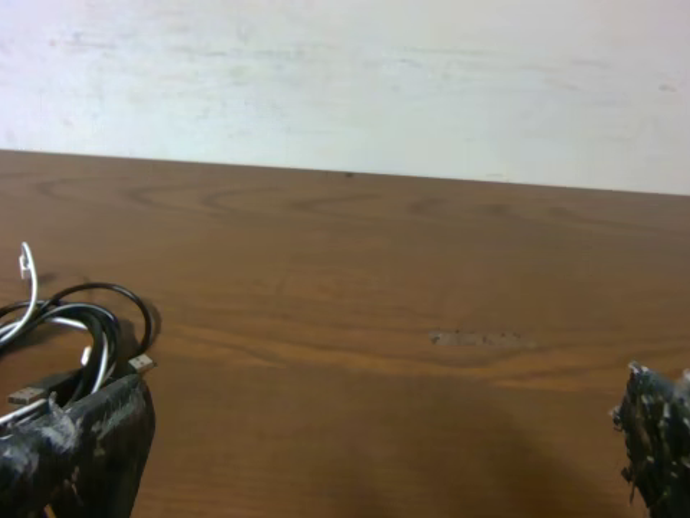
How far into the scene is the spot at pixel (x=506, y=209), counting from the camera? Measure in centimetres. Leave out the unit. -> 52.9
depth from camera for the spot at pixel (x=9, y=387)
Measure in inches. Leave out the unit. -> 12.4
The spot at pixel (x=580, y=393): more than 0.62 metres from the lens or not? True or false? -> false
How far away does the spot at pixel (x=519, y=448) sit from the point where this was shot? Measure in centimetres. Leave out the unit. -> 27.0
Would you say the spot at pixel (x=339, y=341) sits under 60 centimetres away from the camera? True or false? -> true
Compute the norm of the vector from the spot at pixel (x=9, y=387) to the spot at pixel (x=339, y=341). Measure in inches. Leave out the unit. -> 8.5
